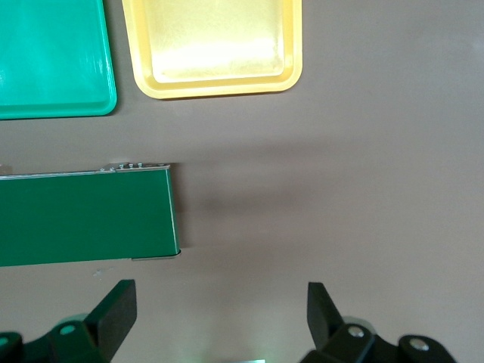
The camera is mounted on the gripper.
Can you see if the yellow tray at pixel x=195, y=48 is left of the fingertips?
[A] Yes
[B] No
A
7 inches forward along the gripper axis — would that still leave it short of the yellow tray?
[A] Yes
[B] No
A
